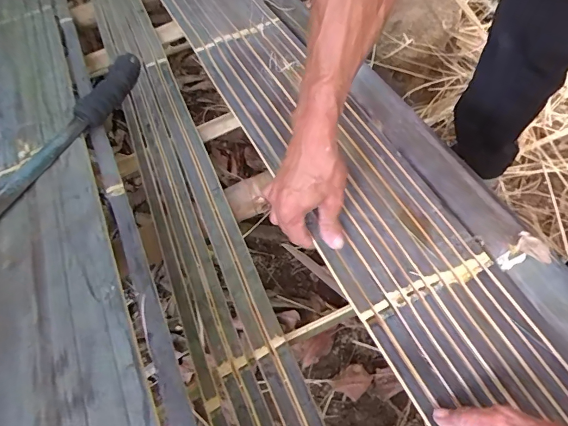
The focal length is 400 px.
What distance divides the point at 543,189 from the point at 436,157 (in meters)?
0.505

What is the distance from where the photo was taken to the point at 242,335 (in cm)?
41.8

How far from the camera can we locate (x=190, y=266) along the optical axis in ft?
1.522

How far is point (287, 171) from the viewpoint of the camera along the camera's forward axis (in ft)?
1.430

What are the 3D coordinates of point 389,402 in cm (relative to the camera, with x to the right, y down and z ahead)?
(18.1, 32.4, 69.5)

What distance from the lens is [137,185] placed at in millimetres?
923

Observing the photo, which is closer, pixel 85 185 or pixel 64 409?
pixel 64 409

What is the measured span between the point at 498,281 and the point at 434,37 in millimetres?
656

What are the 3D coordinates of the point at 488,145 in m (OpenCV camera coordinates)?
(0.370, -0.122, 0.738)

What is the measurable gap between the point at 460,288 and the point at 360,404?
0.379 meters

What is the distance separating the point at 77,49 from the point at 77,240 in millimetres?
449

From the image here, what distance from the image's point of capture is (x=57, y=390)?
1.038ft

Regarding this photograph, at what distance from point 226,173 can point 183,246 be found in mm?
459

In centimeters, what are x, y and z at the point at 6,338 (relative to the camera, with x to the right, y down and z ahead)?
(-24.6, 11.1, 35.1)

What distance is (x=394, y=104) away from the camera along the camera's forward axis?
56.4cm

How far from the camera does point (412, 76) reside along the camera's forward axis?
949mm

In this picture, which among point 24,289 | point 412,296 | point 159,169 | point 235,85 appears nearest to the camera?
point 24,289

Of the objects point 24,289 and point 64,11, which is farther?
point 64,11

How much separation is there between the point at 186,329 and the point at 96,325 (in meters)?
0.102

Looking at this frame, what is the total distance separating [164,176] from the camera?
21.59 inches

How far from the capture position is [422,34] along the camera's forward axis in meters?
0.899

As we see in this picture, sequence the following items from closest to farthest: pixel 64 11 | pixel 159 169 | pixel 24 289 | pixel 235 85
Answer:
1. pixel 24 289
2. pixel 159 169
3. pixel 235 85
4. pixel 64 11

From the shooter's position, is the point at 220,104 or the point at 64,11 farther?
the point at 220,104
